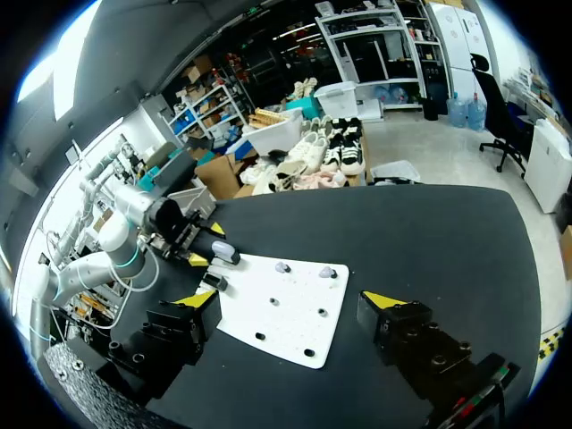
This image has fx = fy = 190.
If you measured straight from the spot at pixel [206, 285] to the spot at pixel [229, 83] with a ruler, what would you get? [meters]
Around 3.642 meters, point to point.
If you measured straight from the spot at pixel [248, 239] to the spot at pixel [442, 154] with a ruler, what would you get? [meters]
Around 2.005 meters, point to point.
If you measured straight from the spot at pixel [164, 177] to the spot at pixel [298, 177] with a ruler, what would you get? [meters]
Around 1.063 meters, point to point.
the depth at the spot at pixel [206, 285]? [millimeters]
Roughly 361 millimeters from the viewpoint.
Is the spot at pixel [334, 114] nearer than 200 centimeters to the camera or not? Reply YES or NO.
YES
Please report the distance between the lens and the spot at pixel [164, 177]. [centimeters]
118.9 centimeters.
